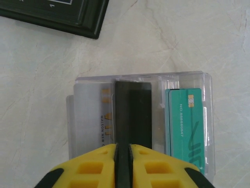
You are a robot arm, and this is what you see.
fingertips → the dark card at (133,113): 3.4 centimeters
